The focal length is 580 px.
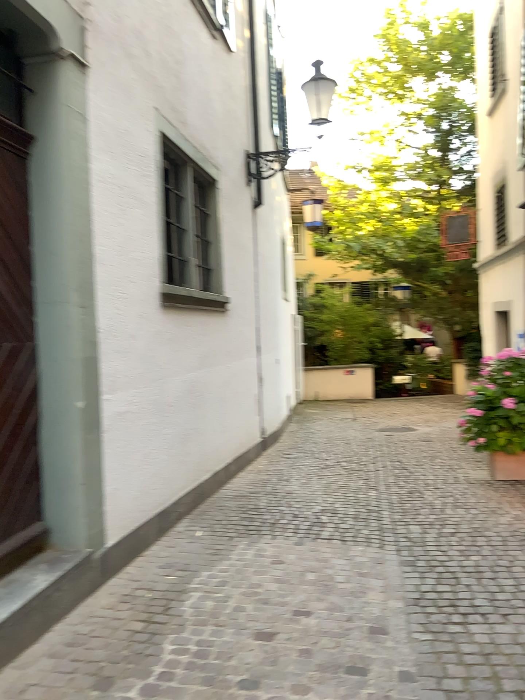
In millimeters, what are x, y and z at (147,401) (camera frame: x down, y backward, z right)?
(430, -4223, -821)

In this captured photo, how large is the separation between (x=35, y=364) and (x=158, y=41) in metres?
3.01

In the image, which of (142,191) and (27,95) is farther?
(142,191)

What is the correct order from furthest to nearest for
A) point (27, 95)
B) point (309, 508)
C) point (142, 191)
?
point (309, 508), point (142, 191), point (27, 95)

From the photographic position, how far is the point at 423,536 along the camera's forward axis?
13.5 ft

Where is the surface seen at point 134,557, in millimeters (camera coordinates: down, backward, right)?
(1348, -3660, -797)

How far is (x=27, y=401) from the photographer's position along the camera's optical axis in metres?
3.13

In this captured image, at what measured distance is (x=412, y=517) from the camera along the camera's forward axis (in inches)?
180

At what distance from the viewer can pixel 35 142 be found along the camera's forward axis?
3111mm

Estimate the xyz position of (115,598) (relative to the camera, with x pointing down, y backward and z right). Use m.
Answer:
(1.34, -3.06, -0.77)

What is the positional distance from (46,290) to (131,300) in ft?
2.99

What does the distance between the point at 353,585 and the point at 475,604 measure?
65 cm

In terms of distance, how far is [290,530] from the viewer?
4266 millimetres

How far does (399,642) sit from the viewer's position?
2.64 meters

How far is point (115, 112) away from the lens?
3811 millimetres

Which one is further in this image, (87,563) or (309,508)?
(309,508)

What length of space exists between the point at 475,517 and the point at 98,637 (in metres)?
3.03

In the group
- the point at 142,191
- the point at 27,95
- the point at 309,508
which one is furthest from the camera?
the point at 309,508

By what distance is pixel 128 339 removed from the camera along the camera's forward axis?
3941 millimetres

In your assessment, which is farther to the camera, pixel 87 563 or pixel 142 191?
pixel 142 191

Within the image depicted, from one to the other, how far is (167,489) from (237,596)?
1561mm

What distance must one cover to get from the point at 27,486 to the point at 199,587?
3.55 feet

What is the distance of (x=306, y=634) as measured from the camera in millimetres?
2703
